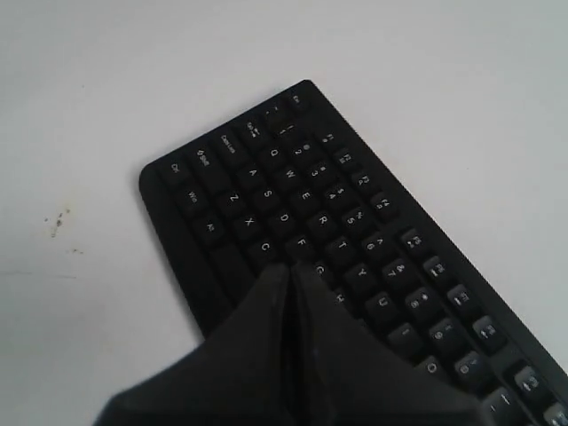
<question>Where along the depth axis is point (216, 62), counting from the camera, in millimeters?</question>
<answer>343 millimeters</answer>
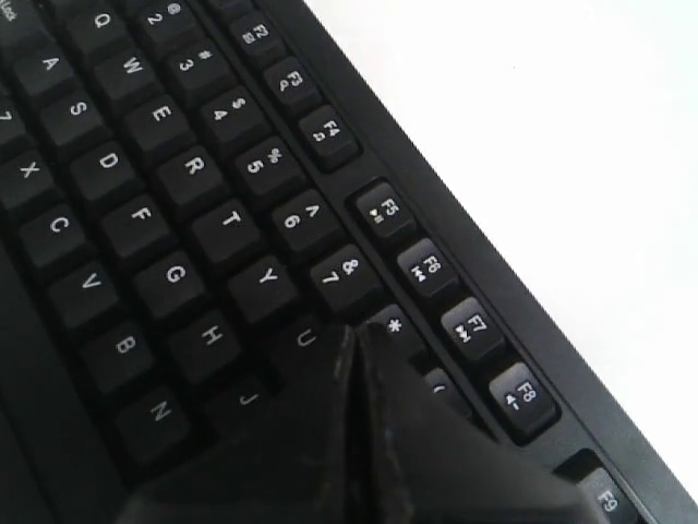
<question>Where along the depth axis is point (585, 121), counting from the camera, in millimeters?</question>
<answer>177 millimeters</answer>
